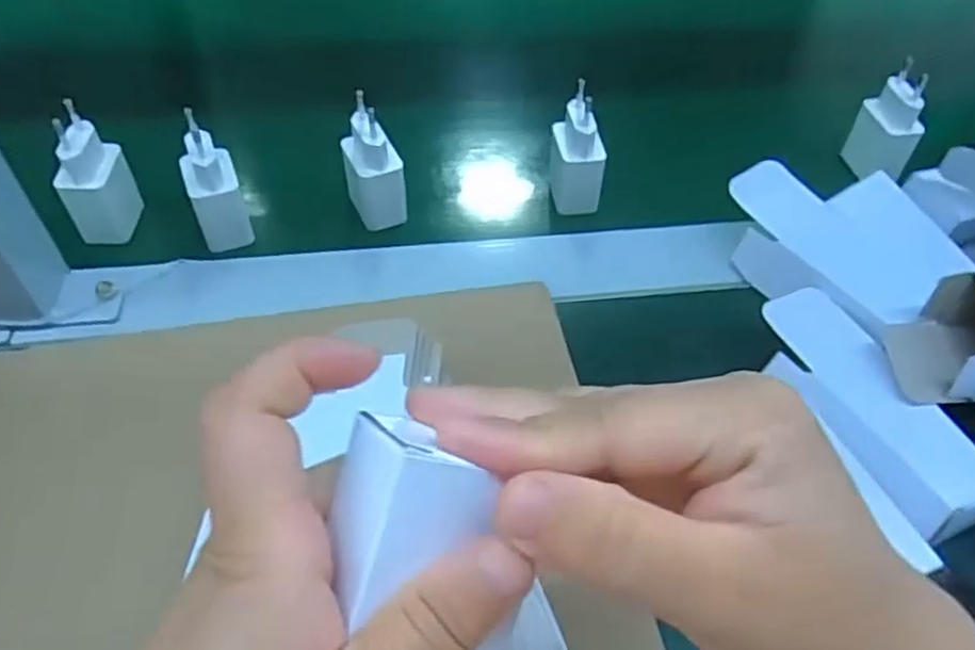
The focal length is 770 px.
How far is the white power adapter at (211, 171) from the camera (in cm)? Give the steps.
Opposite edges: (185, 107), (234, 249)
Physical size: about 8.7 cm
Size in the image = sqrt((234 - 185)^2 + (249 - 107)^2) = 150 px
Distance = focal length * physical size / size in the image = 770 * 8.7 / 150 = 44.7 cm
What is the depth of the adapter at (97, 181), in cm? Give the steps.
Opposite edges: (62, 99), (126, 243)
Physical size: about 9.0 cm
Size in the image = sqrt((126 - 62)^2 + (243 - 99)^2) = 158 px
Distance = focal length * physical size / size in the image = 770 * 9.0 / 158 = 43.9 cm
